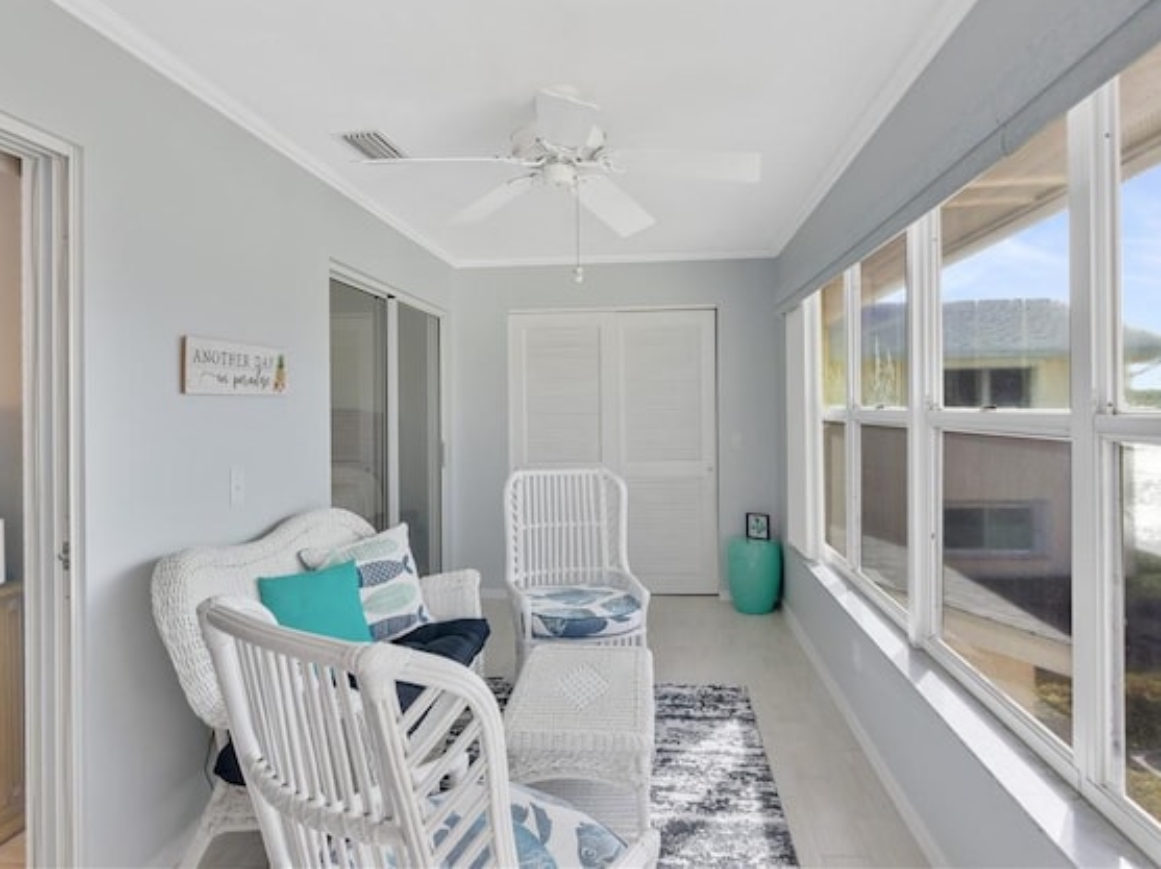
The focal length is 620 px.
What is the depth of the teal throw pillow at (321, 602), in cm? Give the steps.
Edge pixels: (260, 602), (362, 602)
True size: about 34.1 cm
Apparent size = 362 - 260 = 102 px
Distance from the camera = focal length * true size / apparent size = 620 * 34.1 / 102 = 207.3 cm
